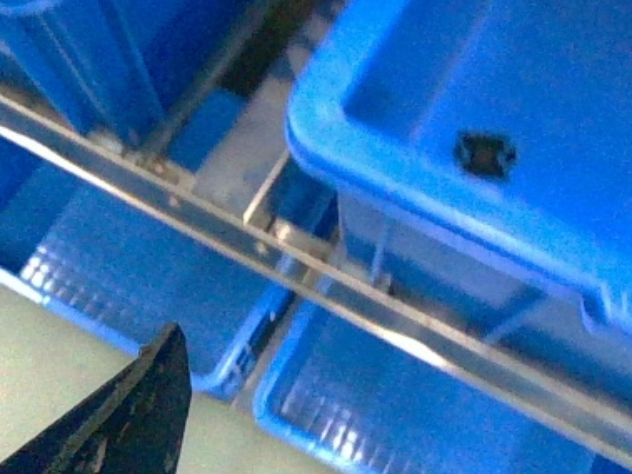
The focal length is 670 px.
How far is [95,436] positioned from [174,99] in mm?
362

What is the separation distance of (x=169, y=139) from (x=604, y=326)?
291 mm

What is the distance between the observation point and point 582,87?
1.352 ft

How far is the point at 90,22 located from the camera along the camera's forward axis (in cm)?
29.3

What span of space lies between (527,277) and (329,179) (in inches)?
2.79

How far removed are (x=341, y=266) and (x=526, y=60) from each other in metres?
0.187

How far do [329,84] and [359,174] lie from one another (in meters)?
0.034

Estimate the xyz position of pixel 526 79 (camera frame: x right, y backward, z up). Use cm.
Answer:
(13.6, -41.3, 10.2)

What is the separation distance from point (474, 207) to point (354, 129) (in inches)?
1.82

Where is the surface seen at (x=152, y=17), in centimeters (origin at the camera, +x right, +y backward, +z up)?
(-8.2, -34.6, 11.2)

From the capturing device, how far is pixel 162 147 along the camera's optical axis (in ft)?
1.328

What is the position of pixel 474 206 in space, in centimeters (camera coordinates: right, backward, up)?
(4.9, -20.3, 1.0)

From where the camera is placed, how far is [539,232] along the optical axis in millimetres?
200

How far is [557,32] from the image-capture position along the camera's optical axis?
428 mm

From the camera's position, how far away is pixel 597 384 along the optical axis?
13.47 inches

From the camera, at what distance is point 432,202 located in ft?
0.669

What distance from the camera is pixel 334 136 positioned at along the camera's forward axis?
21.2 centimetres

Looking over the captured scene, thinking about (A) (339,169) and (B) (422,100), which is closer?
(A) (339,169)

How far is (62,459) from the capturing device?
7.6 centimetres
